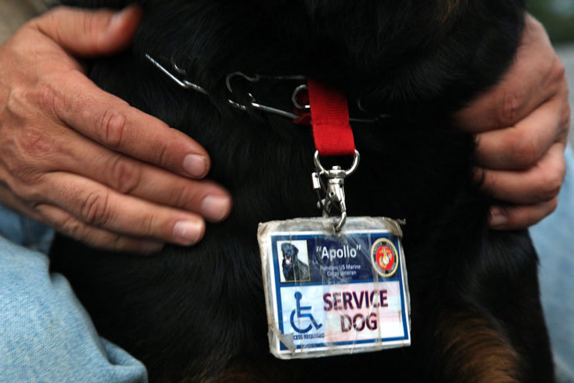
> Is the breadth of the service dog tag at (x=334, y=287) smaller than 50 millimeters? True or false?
False.
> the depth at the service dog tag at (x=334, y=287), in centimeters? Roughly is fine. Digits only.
58
